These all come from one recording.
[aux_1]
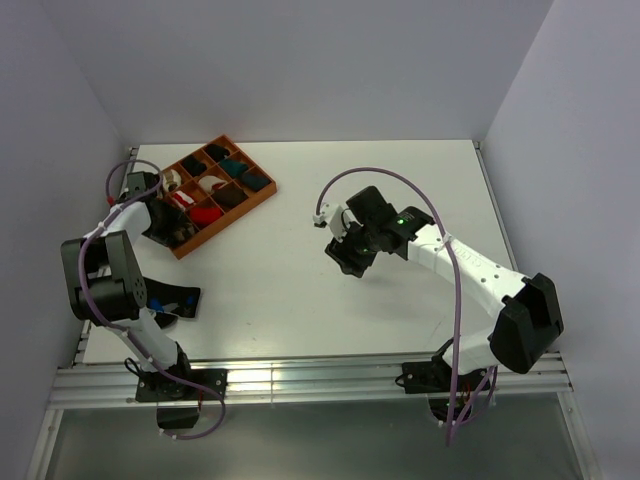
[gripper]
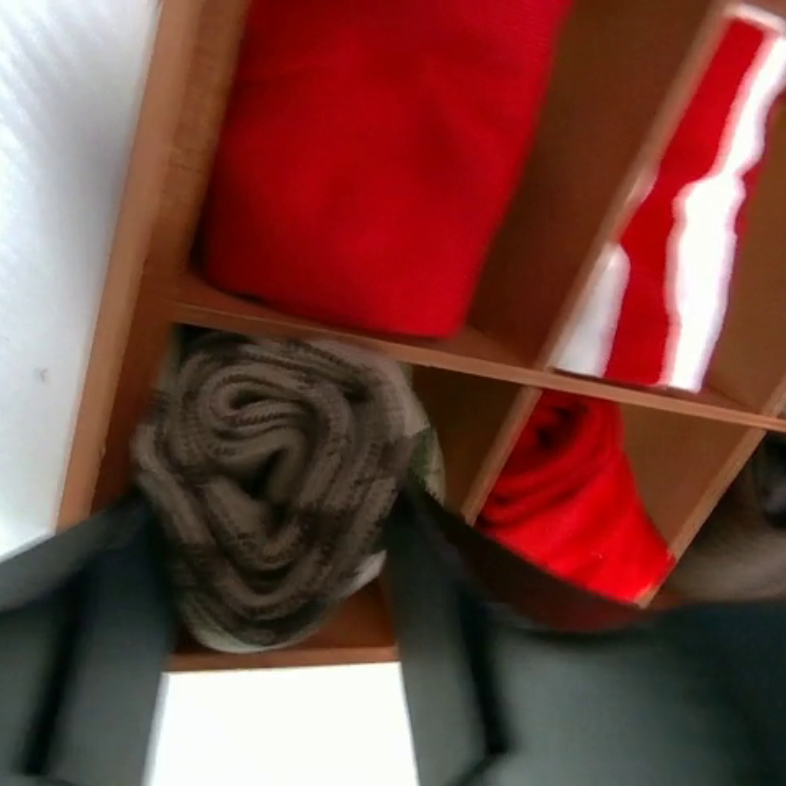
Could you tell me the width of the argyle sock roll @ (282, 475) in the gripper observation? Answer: 4.8 cm
